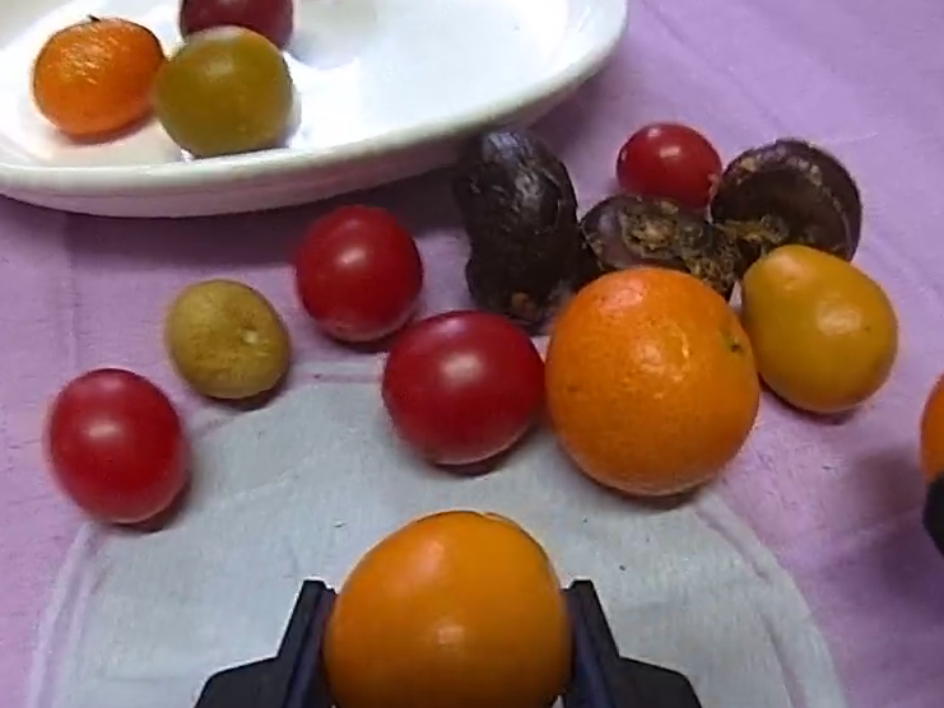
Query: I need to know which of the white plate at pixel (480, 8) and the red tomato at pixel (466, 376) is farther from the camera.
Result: white plate
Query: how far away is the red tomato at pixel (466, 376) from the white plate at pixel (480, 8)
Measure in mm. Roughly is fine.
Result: 197
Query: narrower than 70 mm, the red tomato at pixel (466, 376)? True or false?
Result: True
